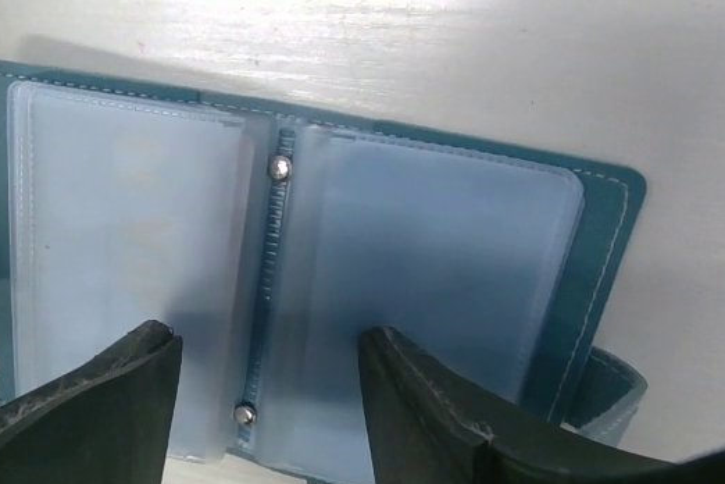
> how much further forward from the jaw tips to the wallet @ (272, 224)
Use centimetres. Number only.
1.9
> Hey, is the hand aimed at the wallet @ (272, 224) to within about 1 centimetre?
No.
